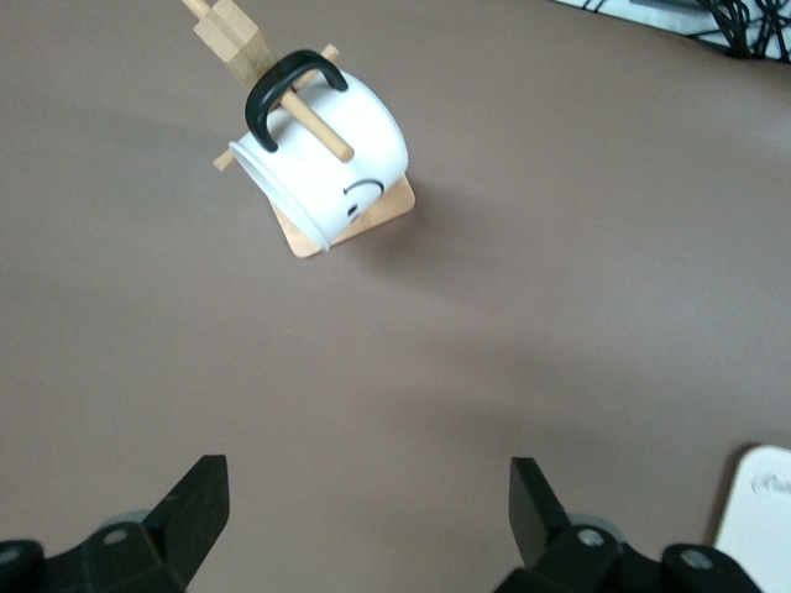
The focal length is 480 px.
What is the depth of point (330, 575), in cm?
60.0
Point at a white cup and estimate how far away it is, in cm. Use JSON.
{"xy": [323, 192], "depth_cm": 29.5}
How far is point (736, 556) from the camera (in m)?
0.589
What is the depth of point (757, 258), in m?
0.576
